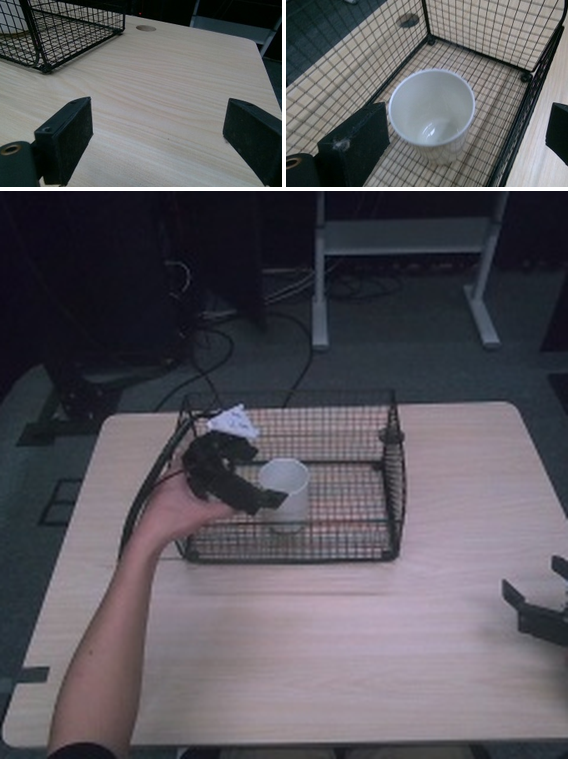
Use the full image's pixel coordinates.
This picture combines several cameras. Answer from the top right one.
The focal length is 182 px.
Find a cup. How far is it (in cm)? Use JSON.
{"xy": [431, 112], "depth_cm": 24.0}
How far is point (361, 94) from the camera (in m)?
0.288
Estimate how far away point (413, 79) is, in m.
0.171
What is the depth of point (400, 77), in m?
0.302
